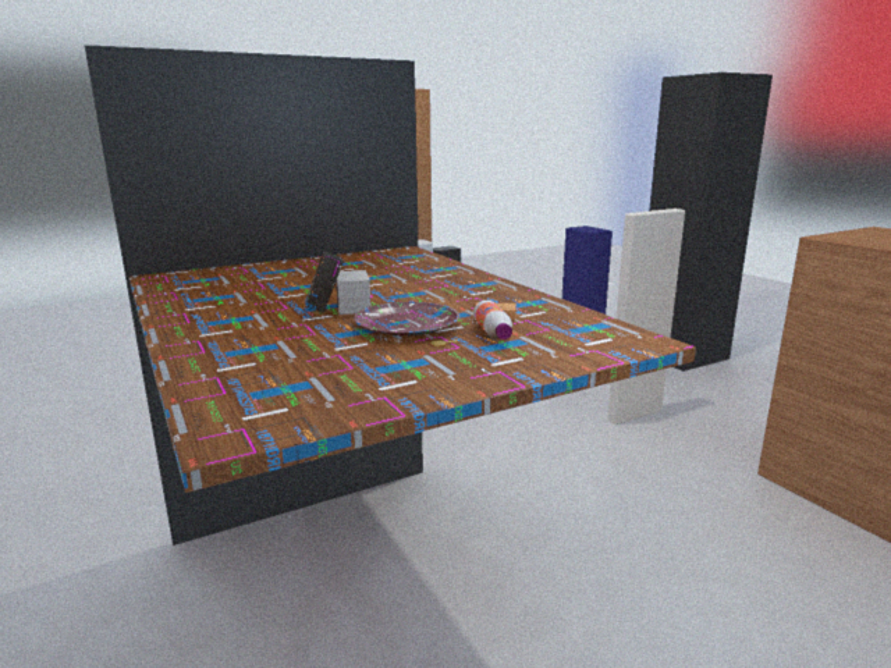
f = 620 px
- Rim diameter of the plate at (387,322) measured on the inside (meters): 0.208
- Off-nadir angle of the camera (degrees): 71
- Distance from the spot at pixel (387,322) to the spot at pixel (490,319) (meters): 0.234
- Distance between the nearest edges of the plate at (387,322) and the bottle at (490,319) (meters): 0.029
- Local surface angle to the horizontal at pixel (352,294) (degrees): 90
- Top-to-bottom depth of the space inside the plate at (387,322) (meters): 0.016
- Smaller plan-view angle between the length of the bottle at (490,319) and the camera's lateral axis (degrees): 78
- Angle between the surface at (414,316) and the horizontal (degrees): 2
